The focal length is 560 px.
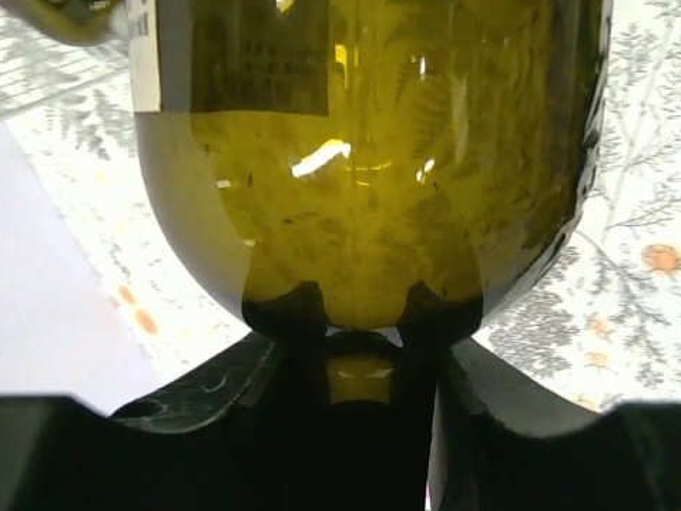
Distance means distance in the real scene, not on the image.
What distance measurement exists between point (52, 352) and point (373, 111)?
0.667m

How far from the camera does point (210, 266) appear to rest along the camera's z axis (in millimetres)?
89

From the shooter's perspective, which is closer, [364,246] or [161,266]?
[364,246]

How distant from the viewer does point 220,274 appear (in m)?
0.089

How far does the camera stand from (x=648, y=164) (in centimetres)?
29.1

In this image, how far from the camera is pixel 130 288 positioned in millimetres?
660

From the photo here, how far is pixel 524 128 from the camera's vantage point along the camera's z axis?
75 millimetres

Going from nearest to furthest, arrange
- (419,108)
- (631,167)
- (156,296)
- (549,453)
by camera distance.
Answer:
1. (549,453)
2. (419,108)
3. (631,167)
4. (156,296)

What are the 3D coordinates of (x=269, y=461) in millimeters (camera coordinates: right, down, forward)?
(-12, 35, 96)

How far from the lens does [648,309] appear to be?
335 millimetres

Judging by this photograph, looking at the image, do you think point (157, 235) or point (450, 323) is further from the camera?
point (157, 235)

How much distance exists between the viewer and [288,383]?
0.103 m

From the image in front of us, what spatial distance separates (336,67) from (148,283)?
23.73 inches

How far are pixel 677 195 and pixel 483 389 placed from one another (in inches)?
10.56

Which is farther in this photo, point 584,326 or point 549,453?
point 584,326

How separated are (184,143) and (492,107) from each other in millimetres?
43

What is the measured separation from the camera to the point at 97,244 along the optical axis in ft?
2.116

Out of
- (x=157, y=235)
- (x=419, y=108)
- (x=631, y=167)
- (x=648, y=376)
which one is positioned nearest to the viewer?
(x=419, y=108)

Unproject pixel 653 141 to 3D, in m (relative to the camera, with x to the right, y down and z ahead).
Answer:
(0.166, -0.061, 0.284)

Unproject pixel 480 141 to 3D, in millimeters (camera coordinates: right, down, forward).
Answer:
(19, -15, 74)

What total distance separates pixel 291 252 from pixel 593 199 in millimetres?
286

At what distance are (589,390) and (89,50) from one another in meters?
0.488

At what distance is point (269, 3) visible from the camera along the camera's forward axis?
69 millimetres
